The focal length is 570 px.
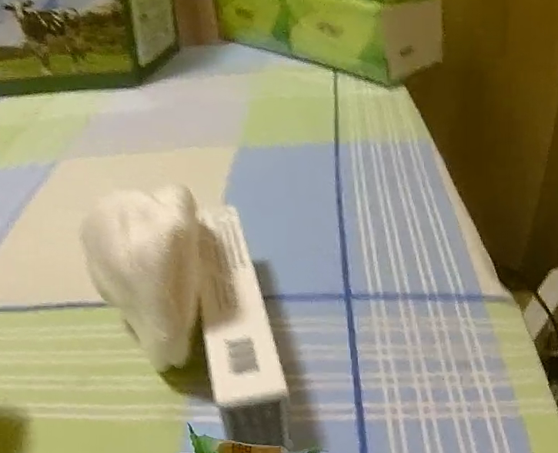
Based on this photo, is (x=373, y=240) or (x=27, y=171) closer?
(x=373, y=240)

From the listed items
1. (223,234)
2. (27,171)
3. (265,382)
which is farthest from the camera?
(27,171)

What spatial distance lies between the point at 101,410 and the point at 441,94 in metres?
0.590

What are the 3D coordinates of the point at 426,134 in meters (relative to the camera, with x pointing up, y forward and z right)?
(0.077, 0.453, 0.118)

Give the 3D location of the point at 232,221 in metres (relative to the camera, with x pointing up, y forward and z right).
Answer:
(0.003, 0.285, -0.023)

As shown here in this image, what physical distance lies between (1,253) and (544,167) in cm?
68.5

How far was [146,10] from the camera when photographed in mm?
559

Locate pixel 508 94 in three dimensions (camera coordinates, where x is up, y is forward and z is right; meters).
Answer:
(0.179, 0.687, 0.293)

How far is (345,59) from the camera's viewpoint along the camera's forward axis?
54.5 cm

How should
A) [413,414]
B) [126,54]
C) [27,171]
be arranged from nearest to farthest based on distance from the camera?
[413,414]
[27,171]
[126,54]

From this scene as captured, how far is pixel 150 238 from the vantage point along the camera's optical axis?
0.219 meters

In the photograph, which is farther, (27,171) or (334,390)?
(27,171)

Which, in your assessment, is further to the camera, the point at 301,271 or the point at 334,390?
the point at 301,271

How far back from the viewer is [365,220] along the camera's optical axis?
13.92 inches

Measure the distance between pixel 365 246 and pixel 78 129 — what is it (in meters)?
0.300

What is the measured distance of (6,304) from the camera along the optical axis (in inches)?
12.00

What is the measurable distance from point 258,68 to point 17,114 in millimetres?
253

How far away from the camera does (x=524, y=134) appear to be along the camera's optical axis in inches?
28.18

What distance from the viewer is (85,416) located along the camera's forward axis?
238 millimetres

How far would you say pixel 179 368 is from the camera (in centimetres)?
26.0

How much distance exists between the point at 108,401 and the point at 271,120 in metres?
0.297

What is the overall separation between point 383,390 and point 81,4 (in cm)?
46.9

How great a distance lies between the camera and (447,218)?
35.3cm
